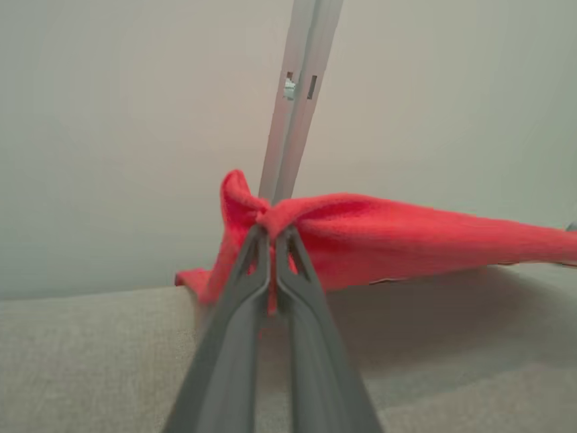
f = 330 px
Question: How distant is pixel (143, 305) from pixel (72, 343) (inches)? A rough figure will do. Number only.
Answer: 2

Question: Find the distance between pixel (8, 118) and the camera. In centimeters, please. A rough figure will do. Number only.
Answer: 34

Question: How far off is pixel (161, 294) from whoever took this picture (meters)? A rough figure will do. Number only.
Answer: 0.25

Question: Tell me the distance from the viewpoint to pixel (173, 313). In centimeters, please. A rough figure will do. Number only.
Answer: 24

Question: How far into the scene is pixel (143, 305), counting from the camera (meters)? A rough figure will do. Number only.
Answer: 0.24

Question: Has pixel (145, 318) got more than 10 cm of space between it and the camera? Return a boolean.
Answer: True

